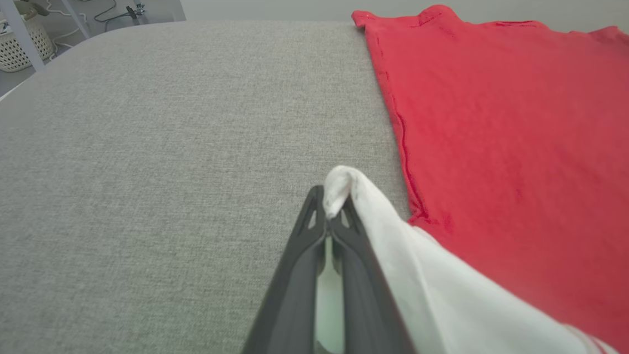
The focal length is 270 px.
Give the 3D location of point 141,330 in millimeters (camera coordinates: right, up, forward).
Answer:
(-79, -70, 121)

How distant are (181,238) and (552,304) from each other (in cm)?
18.4

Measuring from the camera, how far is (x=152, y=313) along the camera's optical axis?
12.5 cm

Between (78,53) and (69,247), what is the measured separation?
275mm

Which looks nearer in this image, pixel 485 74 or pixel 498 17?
pixel 485 74

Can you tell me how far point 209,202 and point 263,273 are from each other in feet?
0.18

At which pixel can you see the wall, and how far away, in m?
[274, 1], 0.529 m

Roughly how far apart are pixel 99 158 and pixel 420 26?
1.066 ft

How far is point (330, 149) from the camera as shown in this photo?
177 mm

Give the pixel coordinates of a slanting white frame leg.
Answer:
(3,1)

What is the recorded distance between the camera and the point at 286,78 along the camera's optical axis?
0.23 m

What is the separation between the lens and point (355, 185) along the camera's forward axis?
9.2cm

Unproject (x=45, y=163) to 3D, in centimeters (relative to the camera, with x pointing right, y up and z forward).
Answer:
(-18.7, 1.0, 18.3)

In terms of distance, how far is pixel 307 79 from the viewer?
22.8 centimetres

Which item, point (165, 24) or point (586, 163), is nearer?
point (586, 163)

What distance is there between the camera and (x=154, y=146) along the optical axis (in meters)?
0.18

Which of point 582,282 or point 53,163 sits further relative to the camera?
point 53,163

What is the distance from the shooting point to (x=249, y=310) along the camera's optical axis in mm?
125

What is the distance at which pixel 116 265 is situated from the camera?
138 mm
